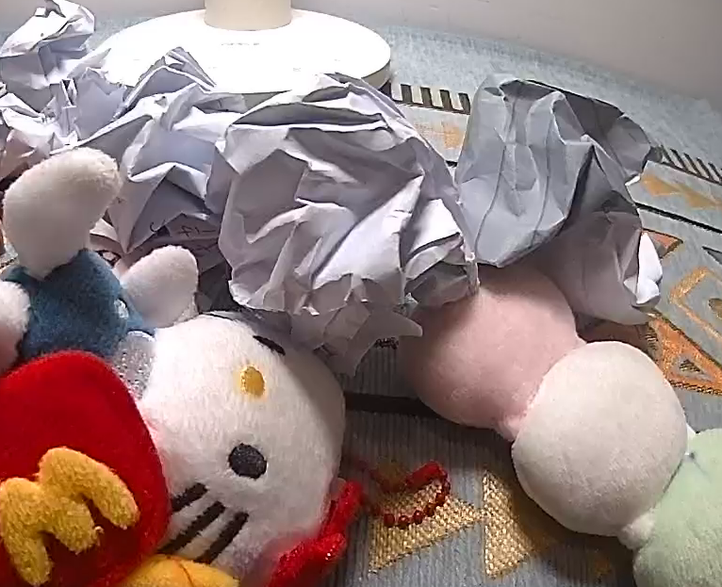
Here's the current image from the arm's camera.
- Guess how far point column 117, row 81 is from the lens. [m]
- It's roughly 0.242 metres from the lens.
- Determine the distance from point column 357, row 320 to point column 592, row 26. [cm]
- That's roughly 37.4 centimetres.
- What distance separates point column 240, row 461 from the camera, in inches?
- Point column 240, row 461 sits about 3.3 inches away.
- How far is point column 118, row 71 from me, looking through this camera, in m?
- Roughly 0.253 metres from the viewpoint.
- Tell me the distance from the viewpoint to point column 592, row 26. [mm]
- The camera is 364 millimetres from point column 592, row 26.
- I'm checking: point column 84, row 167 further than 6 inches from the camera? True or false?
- False.
